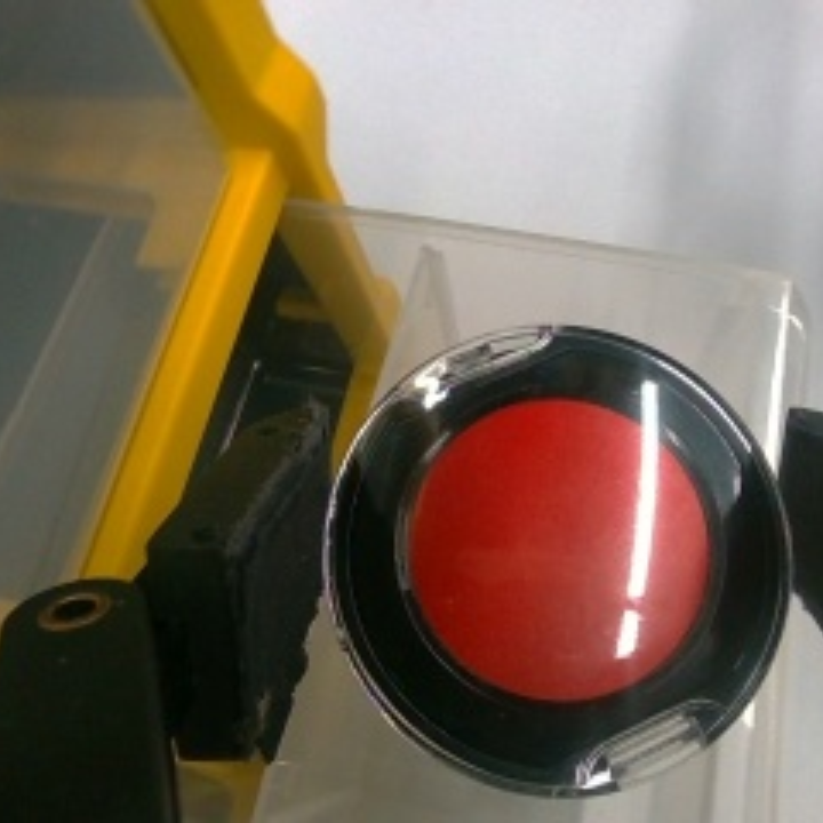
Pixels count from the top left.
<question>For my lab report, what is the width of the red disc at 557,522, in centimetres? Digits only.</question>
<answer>3.4</answer>
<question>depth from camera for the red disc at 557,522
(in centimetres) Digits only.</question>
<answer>8.5</answer>
